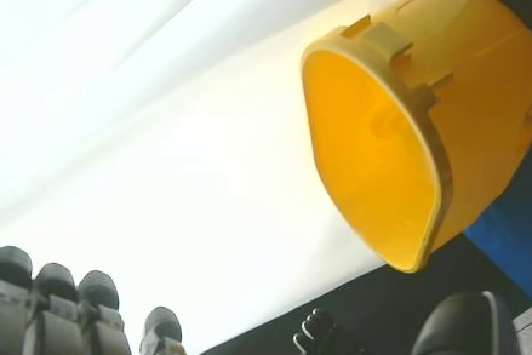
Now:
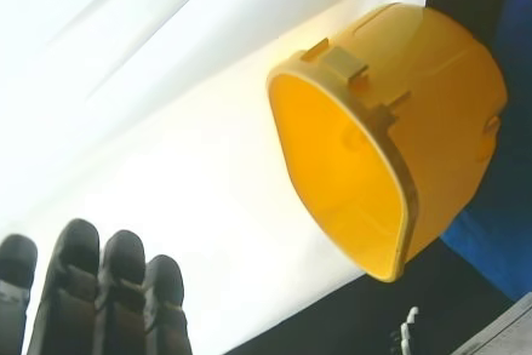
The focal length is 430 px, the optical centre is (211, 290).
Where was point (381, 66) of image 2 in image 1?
[425, 44]
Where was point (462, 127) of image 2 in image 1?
[502, 115]
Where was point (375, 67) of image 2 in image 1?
[419, 45]
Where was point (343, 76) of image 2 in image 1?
[386, 54]
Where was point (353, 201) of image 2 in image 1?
[377, 190]
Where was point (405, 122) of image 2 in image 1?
[446, 105]
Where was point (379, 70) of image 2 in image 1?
[423, 49]
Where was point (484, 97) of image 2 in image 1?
[527, 85]
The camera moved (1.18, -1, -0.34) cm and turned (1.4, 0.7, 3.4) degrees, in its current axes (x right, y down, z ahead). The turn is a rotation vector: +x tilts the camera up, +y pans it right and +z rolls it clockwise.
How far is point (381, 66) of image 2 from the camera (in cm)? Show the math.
Same point in image 1: (425, 44)
Lens distortion: too large to triangulate
Depth by eye: about 26.2 cm
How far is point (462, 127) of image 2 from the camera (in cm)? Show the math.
Same point in image 1: (502, 115)
Lens distortion: too large to triangulate
Depth by eye: about 27.2 cm
